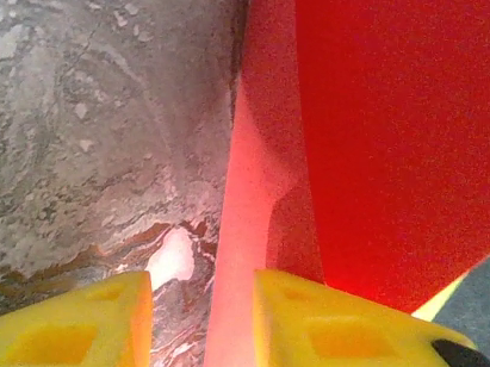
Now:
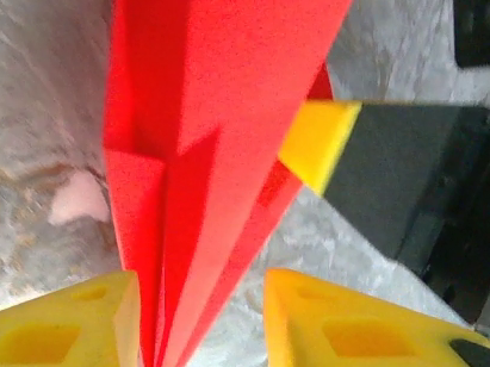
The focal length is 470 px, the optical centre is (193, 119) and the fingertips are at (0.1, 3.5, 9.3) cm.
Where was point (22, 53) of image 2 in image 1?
[140, 83]
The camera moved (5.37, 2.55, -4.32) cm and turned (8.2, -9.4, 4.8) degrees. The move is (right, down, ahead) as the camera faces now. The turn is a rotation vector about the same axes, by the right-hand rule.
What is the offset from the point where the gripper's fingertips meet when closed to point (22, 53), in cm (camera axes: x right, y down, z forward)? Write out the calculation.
Match in image 1: (140, 83)
Lens distortion: small
With the camera's turn undone = (140, 83) rotated by (-8.2, 9.4, -4.8) degrees = (217, 152)
Shift in x = 217 - 22 = 195 px
Pixels from centre = 217 - 193 = 24 px
Depth = (focal length * move right - pixels from centre * move ahead) / shift = (470 * 5.37 - 24 * (-4.32)) / 195 = (2523.9 - (-103.68)) / 195 = 2627.58 / 195 = 13.5 cm
Right of the camera = (x - centre x) * depth / focal length = (22 - 193) * 13.5 / 470 = -4.9 cm
Down from the camera = (y - centre y) * depth / focal length = (53 - 119) * 13.5 / 470 = -1.9 cm
Offset = (right, down, depth) - fingertips = (-4.9, -1.9, 13.5) - (0.1, 3.5, 9.3) = (-5.0, -5.4, 4.2) cm
Is that point where the fingertips would close? no
